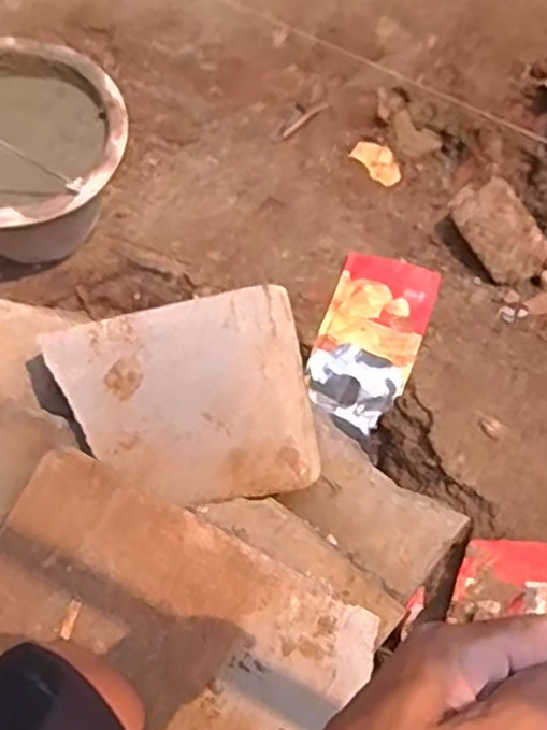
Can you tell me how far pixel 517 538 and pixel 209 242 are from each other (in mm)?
509

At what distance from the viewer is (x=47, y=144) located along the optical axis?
91.5 cm

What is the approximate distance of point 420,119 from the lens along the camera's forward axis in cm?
102.6

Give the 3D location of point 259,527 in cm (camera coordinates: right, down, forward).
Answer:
(-1.3, 15.9, 76.0)

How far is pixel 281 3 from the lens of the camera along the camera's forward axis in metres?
1.081

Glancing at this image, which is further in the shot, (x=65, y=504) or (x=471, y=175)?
(x=471, y=175)

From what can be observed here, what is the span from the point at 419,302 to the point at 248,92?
0.360m

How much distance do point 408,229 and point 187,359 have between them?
0.377m

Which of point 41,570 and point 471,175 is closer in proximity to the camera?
point 41,570

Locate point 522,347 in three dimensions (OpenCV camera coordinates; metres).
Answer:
(0.291, -0.017, 0.926)

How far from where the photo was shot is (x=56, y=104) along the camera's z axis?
3.044 feet

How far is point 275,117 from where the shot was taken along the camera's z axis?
105.4 cm

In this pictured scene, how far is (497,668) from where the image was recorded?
28.4 cm

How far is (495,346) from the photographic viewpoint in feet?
3.033

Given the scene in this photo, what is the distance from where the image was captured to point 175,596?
2.261ft

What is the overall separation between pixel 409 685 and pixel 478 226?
0.758 m

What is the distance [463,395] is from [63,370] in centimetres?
43.6

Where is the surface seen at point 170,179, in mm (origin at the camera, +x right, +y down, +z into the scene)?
(-130, -232, 1047)

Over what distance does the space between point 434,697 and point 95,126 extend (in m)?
0.797

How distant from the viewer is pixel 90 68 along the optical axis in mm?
936
